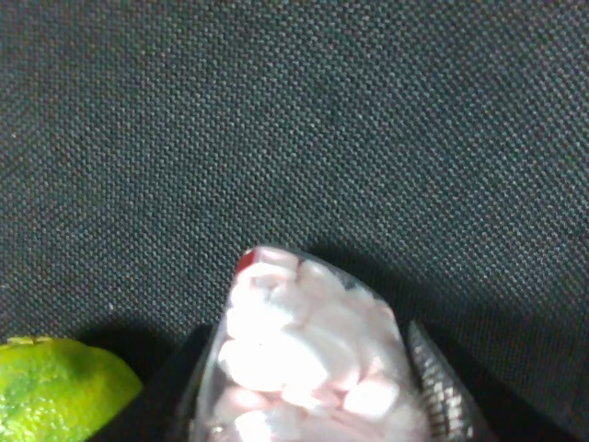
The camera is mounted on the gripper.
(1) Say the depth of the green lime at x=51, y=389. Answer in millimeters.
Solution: 133 mm
